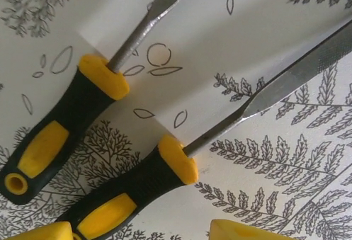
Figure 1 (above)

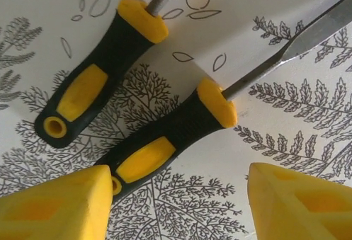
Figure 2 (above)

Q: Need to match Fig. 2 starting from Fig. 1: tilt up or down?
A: down
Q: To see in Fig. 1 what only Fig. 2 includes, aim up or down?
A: down
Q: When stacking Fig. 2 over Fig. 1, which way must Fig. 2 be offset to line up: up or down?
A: down
